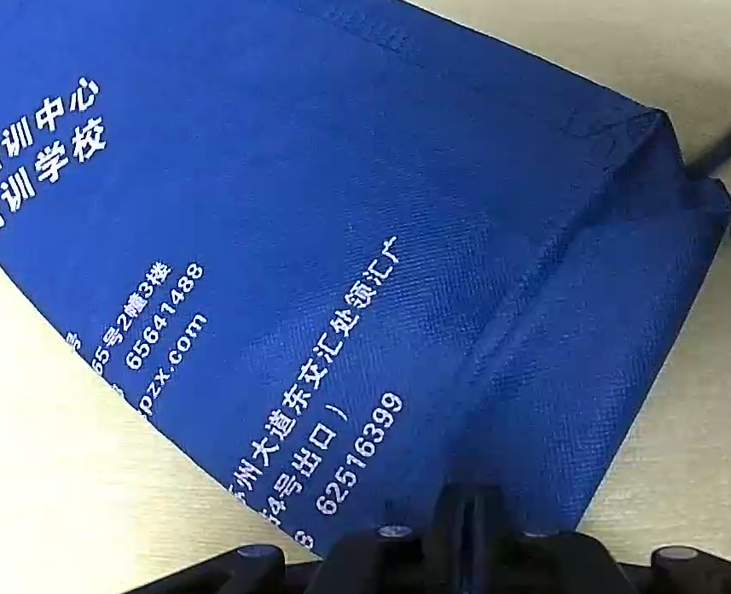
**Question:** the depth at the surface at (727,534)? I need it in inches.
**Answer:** 5.6

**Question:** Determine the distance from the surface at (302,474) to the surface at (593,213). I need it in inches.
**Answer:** 4.3

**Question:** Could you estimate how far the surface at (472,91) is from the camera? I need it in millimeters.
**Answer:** 197

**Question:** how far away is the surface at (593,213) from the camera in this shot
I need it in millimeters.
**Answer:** 174

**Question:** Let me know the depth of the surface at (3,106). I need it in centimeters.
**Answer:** 25.3

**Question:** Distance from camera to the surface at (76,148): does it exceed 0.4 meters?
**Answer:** no

